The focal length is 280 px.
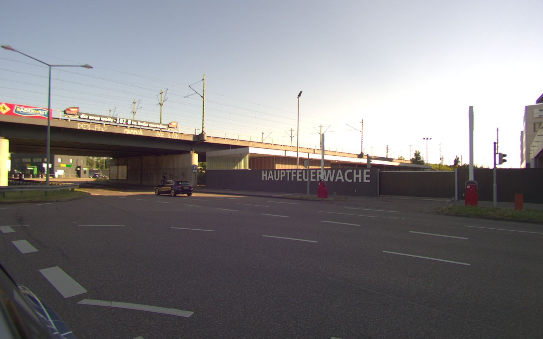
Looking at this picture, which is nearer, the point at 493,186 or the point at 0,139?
the point at 493,186

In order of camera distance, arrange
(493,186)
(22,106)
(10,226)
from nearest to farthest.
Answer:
1. (10,226)
2. (493,186)
3. (22,106)

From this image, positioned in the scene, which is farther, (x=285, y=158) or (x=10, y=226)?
(x=285, y=158)

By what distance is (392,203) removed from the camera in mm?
18550

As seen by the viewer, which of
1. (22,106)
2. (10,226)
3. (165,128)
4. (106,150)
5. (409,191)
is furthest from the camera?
(106,150)

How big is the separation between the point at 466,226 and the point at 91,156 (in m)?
56.6

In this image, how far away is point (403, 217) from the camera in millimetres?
12144

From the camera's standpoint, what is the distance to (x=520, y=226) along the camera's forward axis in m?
10.0

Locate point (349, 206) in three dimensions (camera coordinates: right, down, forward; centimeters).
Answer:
(517, 233, 1775)

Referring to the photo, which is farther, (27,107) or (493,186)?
(27,107)

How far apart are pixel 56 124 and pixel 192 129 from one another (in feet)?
48.7

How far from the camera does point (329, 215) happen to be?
12447 millimetres

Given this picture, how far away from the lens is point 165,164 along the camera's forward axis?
142 feet

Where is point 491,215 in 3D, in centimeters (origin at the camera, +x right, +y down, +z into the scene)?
(973, 198, 1227)

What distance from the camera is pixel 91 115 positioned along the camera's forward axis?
3025cm

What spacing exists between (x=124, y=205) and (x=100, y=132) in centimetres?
2115

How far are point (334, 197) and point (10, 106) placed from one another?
3019cm

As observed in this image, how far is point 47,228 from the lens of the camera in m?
7.99

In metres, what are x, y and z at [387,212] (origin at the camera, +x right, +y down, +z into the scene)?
(6.11, 2.17, 14.34)

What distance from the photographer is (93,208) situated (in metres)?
14.2

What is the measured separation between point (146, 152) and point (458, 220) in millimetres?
39178

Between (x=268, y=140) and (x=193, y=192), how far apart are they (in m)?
26.2

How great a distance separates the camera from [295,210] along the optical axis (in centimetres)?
1477
